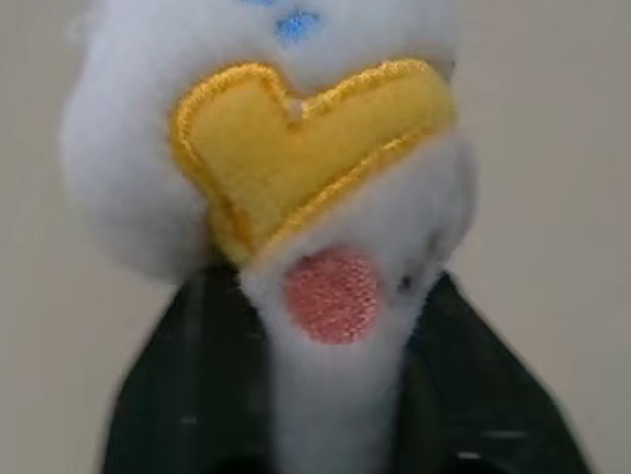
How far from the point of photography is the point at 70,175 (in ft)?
0.242

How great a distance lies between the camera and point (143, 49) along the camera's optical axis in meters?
0.072

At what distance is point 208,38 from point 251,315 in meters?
0.027

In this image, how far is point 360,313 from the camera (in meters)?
0.068

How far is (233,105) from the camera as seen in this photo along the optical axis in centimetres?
6.9

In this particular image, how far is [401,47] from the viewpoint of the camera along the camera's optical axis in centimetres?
7.6

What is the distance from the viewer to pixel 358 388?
0.069 meters

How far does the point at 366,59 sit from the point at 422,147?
0.011 m

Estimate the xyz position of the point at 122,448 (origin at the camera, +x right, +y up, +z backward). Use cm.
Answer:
(-1.6, -1.8, -6.2)

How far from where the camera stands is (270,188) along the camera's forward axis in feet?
0.225

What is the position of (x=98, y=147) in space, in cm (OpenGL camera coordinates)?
(-2.2, 0.9, -7.2)

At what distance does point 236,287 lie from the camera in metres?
0.076

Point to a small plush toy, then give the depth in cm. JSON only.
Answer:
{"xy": [270, 118], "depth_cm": 6.9}
